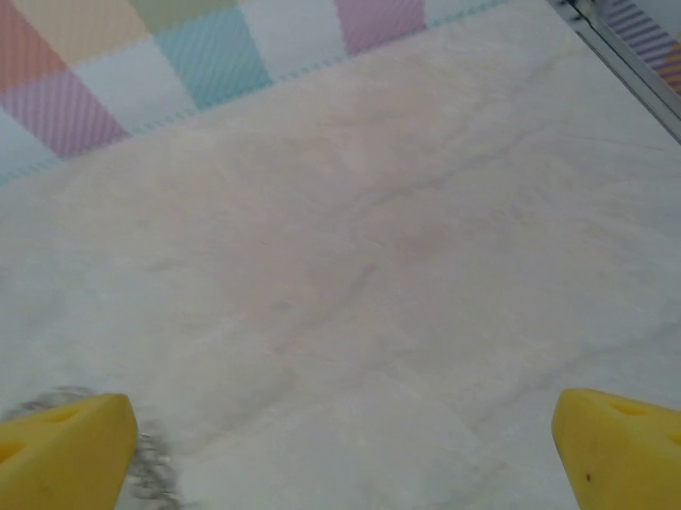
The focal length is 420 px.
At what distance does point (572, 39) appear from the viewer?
0.376 meters

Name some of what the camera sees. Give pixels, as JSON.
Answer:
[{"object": "keyring", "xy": [151, 459]}]

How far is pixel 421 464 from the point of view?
0.241 metres

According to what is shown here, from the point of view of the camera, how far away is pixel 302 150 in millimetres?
384

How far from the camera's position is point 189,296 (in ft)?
1.098

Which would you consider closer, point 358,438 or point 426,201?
point 358,438

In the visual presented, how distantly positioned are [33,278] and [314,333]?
28.1 centimetres

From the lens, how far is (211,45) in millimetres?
413

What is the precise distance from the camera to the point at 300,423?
26.8 cm

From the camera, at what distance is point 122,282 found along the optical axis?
358 mm

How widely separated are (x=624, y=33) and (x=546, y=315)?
0.335m

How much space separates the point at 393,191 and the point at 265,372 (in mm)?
171

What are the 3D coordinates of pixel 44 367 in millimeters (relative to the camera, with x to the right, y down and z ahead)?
(-235, 89, 334)

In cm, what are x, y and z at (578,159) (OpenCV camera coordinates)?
(18.5, -7.4, 31.5)

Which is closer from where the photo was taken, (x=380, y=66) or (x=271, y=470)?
(x=271, y=470)

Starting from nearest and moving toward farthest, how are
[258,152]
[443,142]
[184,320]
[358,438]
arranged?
1. [358,438]
2. [184,320]
3. [443,142]
4. [258,152]

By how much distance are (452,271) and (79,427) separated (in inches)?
10.04

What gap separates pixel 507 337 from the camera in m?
0.265
